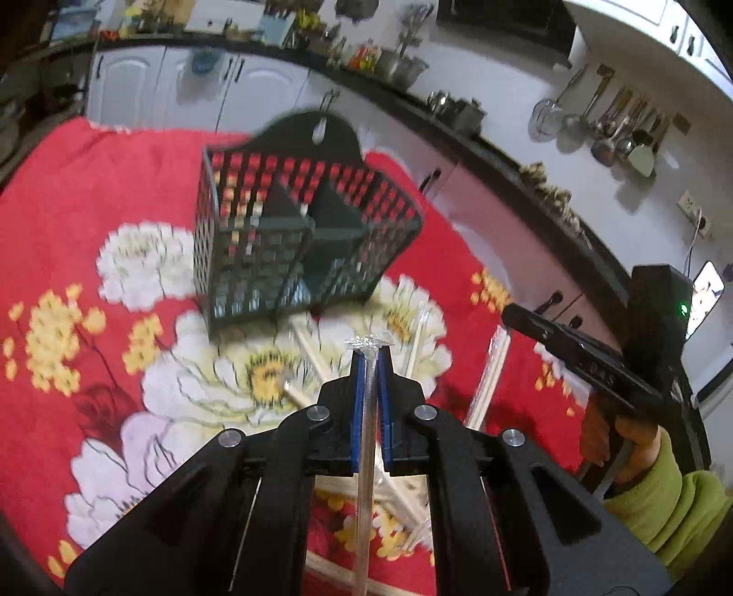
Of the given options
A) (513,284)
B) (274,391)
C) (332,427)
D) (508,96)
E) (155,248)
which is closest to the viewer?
(332,427)

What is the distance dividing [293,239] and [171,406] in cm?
13.8

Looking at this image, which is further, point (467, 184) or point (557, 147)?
point (557, 147)

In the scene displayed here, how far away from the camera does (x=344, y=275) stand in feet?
0.80

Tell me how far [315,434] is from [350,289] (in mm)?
202

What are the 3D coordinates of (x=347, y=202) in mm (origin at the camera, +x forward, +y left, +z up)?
(213, 15, 70)

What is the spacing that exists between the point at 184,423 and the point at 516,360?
1.288 ft

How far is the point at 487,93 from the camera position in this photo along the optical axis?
980mm

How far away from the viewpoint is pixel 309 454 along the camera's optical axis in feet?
0.21

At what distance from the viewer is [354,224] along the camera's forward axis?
21.0cm

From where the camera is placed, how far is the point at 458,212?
1.918ft

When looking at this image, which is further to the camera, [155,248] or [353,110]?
[353,110]

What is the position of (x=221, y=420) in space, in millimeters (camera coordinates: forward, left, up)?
(154, 95, -85)

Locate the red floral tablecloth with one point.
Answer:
[92, 193]

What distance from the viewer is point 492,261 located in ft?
1.71

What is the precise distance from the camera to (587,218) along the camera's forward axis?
74.9 centimetres

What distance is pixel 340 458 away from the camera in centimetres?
6.5

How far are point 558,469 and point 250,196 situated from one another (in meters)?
0.24
